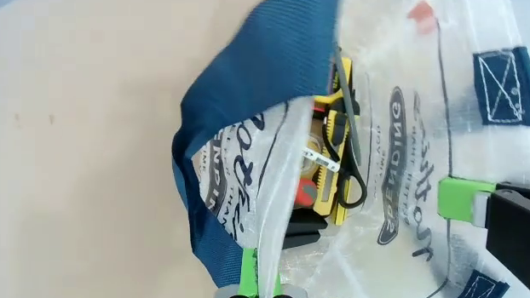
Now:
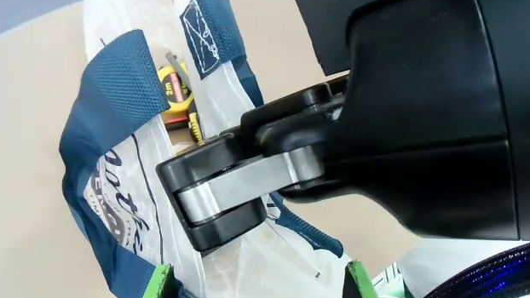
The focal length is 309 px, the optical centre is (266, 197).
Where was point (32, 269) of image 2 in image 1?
[103, 205]
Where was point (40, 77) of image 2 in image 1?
[149, 12]
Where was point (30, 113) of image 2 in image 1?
[133, 46]
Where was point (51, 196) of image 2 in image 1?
[141, 135]
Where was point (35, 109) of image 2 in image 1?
[139, 43]
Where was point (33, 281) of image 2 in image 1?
[101, 217]
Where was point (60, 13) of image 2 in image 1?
out of view
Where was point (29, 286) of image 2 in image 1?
[95, 221]
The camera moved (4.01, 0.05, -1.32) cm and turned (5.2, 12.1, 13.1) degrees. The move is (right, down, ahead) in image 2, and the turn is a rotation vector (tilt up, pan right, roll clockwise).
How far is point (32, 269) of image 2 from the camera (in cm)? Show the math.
Match in image 1: (103, 205)
Lens distortion: too large to triangulate
Depth by eye: about 31.2 cm
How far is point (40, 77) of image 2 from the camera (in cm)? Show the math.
Match in image 1: (149, 12)
Lens distortion: too large to triangulate
Depth by eye: about 29.6 cm
